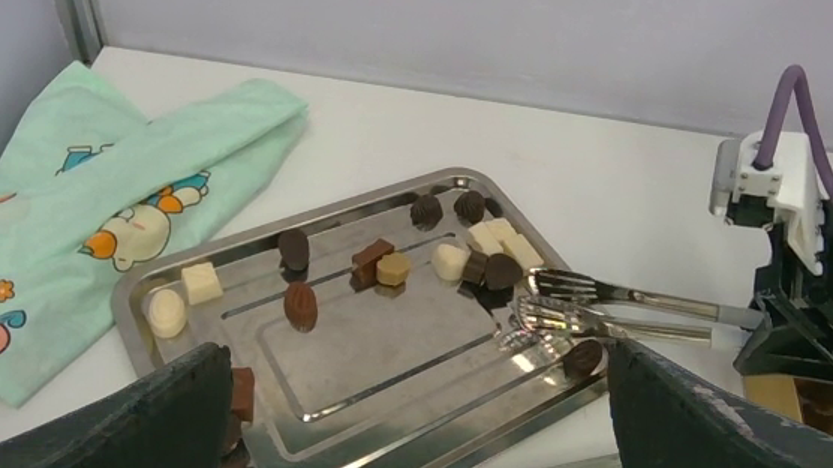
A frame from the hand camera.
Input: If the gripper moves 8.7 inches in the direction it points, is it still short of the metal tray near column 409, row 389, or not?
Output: No
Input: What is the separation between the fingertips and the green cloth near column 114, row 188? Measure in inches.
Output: 17.3 inches
